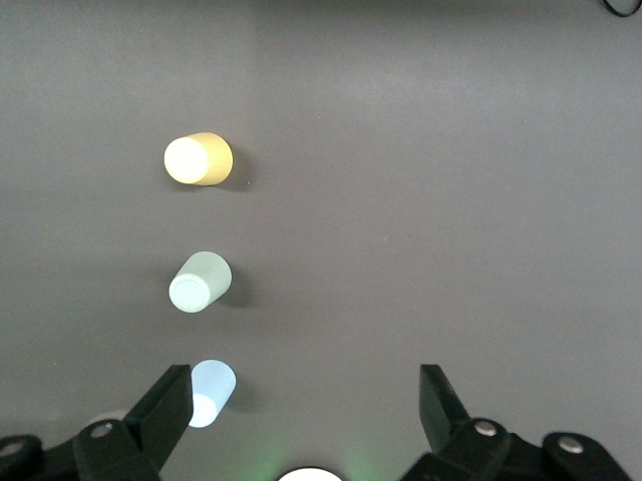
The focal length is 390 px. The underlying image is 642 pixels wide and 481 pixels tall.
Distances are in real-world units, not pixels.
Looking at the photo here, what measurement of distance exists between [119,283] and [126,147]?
209 mm

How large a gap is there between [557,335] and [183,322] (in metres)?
0.60

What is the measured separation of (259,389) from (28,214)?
44.9 cm

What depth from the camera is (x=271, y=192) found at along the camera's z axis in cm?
57.2

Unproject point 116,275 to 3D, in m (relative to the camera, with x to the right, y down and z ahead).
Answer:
(-0.322, 0.052, 0.602)

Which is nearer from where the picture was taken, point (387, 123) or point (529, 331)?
point (387, 123)

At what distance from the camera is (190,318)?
2.028ft

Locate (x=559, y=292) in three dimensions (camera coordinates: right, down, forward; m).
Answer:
(0.371, 0.079, 0.607)

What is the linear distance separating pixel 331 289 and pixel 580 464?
52.0 cm

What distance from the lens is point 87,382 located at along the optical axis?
64.4cm

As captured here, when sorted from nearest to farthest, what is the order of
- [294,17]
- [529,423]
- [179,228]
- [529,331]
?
[294,17] → [179,228] → [529,331] → [529,423]

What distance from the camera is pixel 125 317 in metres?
0.62

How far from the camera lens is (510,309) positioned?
61.3 centimetres

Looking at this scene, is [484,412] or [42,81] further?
[484,412]

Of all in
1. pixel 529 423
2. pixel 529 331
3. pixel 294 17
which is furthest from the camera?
pixel 529 423

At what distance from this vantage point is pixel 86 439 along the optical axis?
0.10m

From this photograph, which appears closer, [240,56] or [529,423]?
[240,56]

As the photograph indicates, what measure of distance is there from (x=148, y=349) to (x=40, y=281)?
0.649ft

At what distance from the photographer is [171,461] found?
26.80 inches

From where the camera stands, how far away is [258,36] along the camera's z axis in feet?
1.71

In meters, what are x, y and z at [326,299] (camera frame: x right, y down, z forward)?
(0.005, 0.090, 0.610)

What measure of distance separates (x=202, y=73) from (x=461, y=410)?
0.55 meters

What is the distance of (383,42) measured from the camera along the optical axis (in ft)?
1.72
